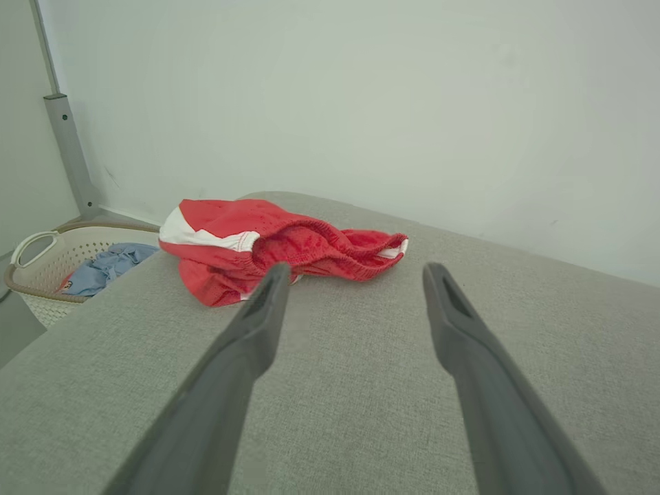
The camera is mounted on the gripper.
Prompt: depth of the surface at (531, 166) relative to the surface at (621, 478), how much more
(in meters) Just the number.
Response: 0.342

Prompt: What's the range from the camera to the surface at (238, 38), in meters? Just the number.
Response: 0.606

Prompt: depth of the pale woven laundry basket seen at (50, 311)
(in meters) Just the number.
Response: 0.616

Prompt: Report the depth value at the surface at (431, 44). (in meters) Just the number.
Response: 0.516

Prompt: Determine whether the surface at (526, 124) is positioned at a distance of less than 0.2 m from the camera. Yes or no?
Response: no

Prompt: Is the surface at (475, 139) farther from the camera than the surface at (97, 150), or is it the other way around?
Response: surface at (97, 150)

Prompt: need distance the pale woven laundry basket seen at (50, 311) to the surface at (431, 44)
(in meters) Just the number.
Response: 0.805

